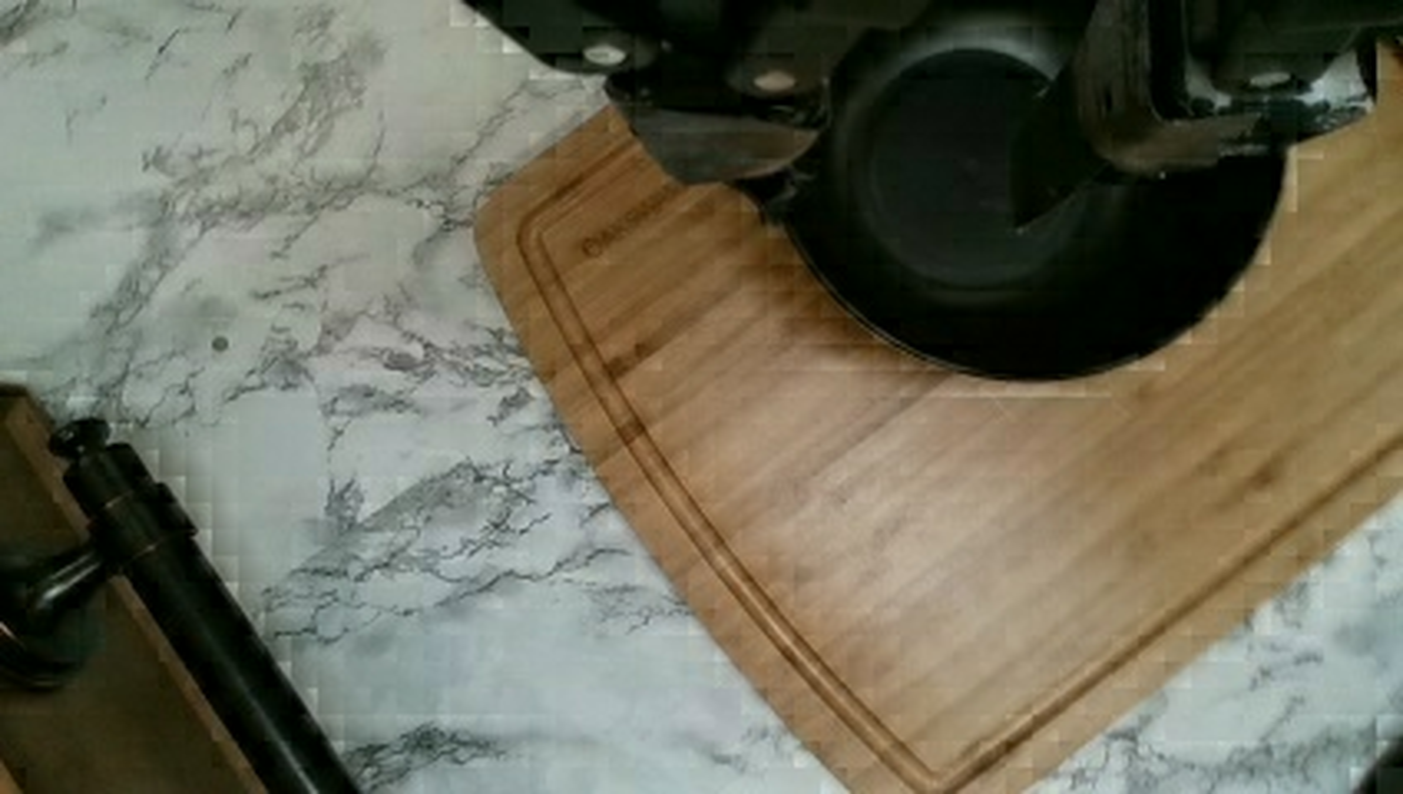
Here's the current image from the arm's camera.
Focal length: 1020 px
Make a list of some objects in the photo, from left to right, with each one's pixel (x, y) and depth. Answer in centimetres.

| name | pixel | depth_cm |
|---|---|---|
| black metal handle | [140, 530] | 31.0 |
| black frying pan | [901, 210] | 37.7 |
| wooden cutting board | [938, 580] | 37.6 |

